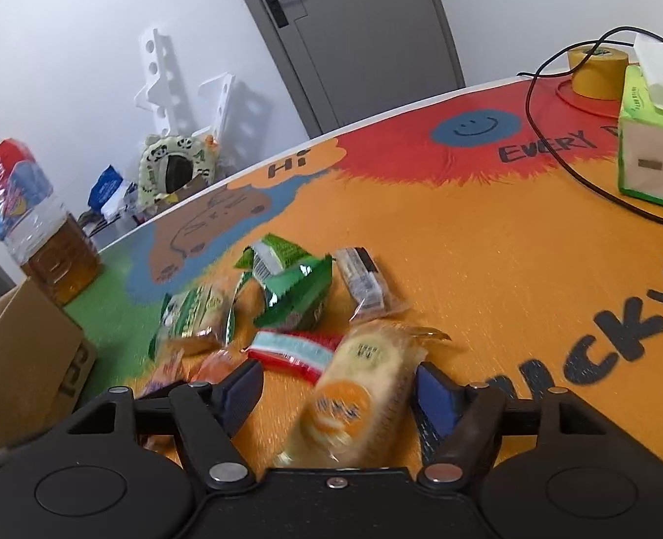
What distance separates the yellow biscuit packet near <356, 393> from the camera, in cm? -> 12.3 centimeters.
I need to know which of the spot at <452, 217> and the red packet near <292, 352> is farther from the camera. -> The spot at <452, 217>.
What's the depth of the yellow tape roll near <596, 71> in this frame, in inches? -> 10.8 inches.
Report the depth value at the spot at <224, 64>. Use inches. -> 60.3 inches.
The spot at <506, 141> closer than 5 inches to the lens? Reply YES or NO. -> NO.
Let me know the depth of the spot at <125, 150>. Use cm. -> 172.4 centimeters.
